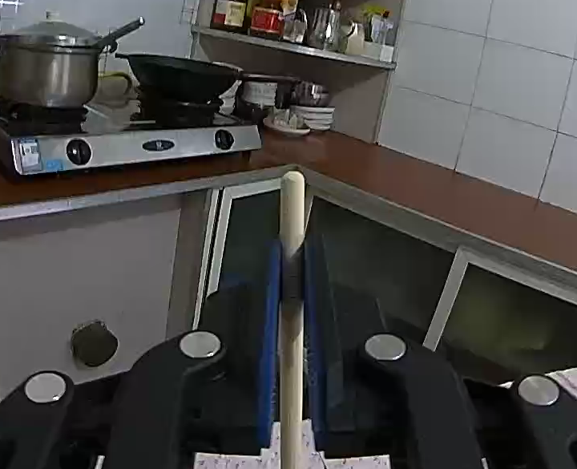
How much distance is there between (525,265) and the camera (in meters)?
1.067

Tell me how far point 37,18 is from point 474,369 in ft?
5.104

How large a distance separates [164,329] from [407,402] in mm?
1374

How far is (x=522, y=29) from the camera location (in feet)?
4.734

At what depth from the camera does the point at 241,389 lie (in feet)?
0.262

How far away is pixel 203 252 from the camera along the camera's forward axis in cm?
126.0

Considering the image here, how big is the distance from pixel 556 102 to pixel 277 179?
0.963 metres

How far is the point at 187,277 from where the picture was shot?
130.6cm

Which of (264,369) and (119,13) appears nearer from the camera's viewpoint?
(264,369)

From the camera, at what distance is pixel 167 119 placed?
3.985 ft

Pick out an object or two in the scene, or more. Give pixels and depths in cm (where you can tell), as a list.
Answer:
- brown kitchen counter (451,180)
- gas stove (114,135): 99.4 cm
- corner shelf (304,50): 156.1 cm
- pale wooden chopstick (291,420)

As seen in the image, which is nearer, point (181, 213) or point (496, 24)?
point (181, 213)

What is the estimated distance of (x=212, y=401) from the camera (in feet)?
0.255

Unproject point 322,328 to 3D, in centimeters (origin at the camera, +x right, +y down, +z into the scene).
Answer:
(0.6, 1.8, 9.1)

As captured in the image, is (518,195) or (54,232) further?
(518,195)

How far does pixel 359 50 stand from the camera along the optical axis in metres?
1.671

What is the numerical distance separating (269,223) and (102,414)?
138.0cm

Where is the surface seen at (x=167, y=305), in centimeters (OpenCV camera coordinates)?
(-33.1, 20.2, 133.4)
